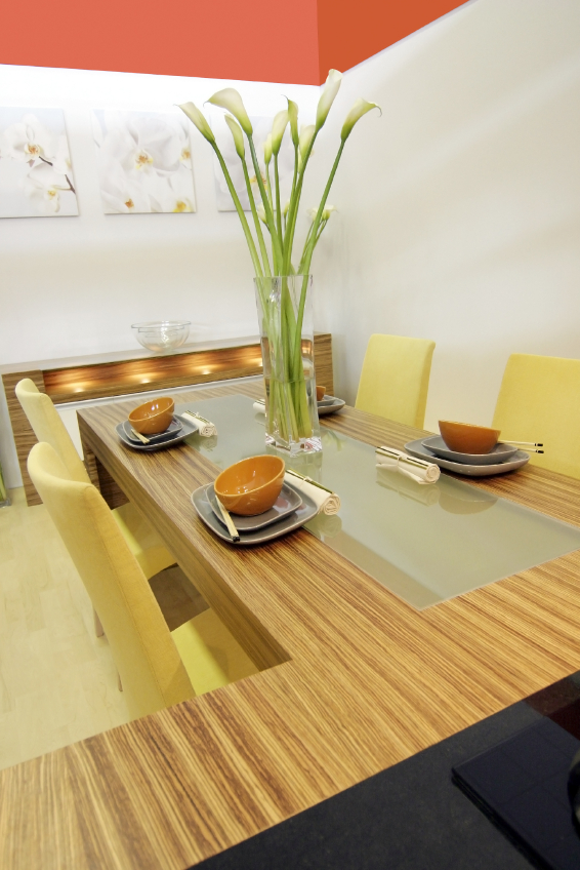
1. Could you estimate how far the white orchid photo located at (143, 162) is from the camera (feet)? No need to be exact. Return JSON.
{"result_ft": 13}
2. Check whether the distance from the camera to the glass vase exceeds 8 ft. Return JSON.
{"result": false}
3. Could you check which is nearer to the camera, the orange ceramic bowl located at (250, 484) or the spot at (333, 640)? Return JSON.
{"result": "spot at (333, 640)"}
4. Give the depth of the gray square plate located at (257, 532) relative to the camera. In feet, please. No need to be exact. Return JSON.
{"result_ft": 5}
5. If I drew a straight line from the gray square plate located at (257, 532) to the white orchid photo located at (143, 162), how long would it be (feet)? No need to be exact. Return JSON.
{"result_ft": 10}
